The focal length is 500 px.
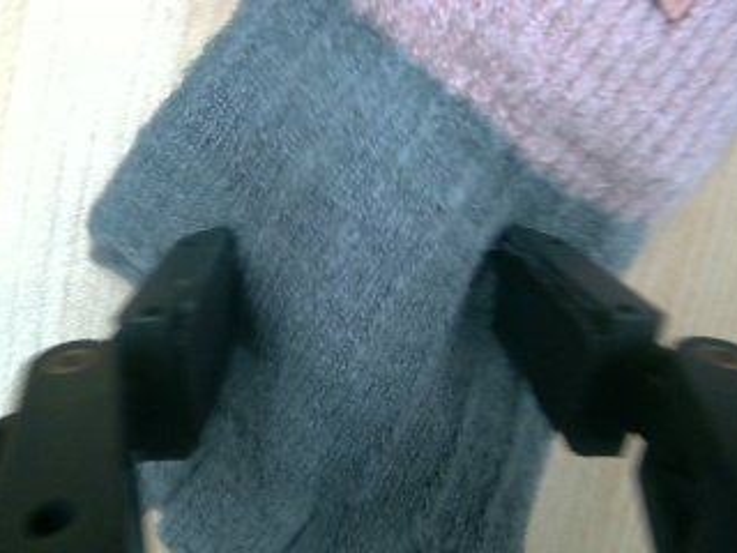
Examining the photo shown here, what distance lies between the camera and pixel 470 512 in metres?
0.097

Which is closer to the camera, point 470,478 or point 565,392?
point 565,392

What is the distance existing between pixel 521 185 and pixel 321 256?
1.65 inches

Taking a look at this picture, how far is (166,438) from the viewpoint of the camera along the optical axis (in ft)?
0.230

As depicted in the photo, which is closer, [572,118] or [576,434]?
[576,434]

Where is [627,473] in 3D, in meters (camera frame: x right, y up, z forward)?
(0.060, -0.046, 0.120)

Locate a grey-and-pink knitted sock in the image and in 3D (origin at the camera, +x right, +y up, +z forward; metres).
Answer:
(385, 229), at (0.003, 0.009, 0.094)

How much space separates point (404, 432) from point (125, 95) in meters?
0.093

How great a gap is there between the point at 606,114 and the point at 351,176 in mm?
49

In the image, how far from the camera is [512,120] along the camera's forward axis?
9.8 cm

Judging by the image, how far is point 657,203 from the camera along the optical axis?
0.336 ft

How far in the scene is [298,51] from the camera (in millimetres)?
95

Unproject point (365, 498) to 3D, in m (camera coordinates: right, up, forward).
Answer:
(-0.001, -0.043, 0.096)

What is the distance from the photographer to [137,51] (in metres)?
0.106

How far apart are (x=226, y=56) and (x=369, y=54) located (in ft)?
0.091

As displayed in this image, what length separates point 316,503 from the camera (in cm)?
9.5

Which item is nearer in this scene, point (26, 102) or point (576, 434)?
point (576, 434)

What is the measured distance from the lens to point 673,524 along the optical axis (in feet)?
0.209
